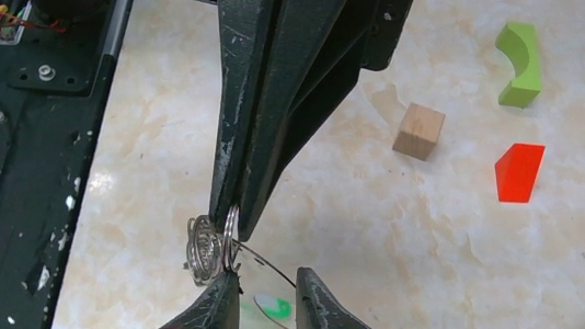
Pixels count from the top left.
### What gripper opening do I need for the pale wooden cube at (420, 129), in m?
I'd say 0.032 m.

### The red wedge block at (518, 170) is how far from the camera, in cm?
Looks like 37.6 cm.

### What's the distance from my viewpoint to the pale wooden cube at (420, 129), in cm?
Depth: 37.5 cm.

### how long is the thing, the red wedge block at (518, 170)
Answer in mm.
About 49 mm, I think.

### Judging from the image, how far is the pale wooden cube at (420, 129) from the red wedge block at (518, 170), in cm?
It comes to 8.5 cm.

